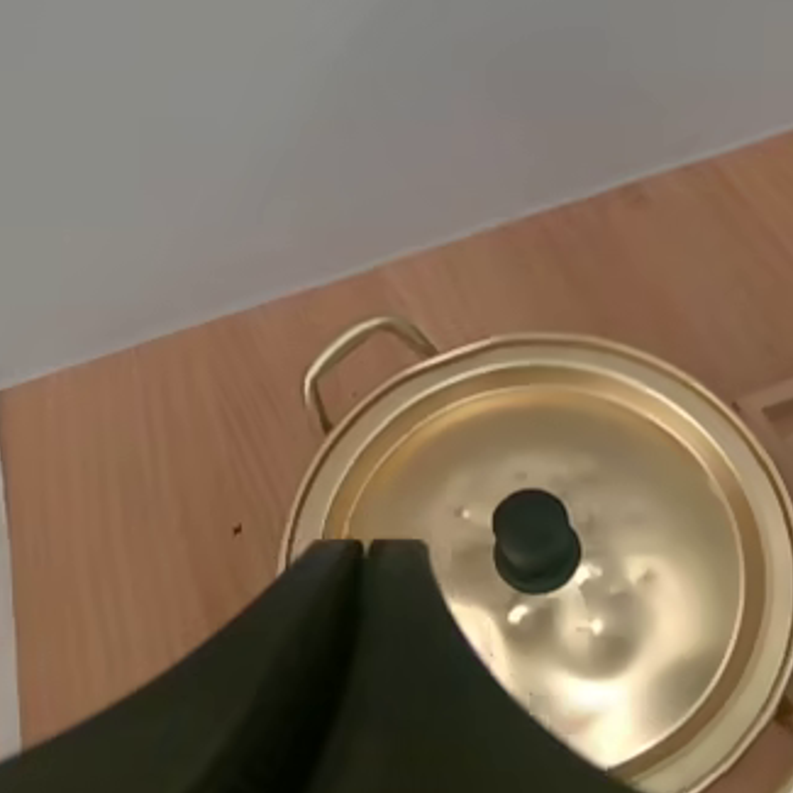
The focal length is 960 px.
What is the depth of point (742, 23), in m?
0.436
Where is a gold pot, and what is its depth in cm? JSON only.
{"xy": [606, 520], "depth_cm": 31.4}
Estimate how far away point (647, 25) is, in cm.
42.0
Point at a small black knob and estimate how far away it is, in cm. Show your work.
Location: (535, 538)
Endpoints: (536, 489), (536, 594)
Apparent span = 594 - 489 = 105 px
True span ~ 3.4 cm
Distance from the camera = focal length * true span / apparent span = 960 * 3.4 / 105 = 31.1 cm
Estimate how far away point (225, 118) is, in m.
0.386
